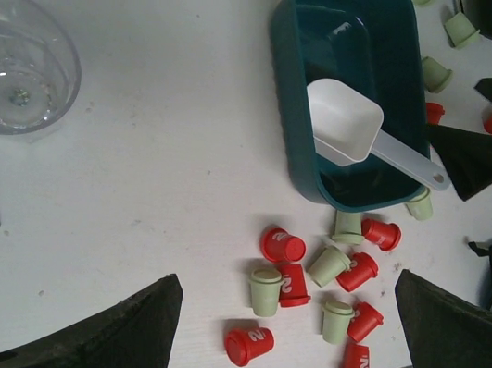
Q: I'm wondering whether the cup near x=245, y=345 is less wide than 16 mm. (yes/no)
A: No.
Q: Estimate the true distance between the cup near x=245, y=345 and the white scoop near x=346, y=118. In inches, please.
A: 10.2 in.
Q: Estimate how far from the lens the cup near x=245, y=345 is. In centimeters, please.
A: 35.1 cm.
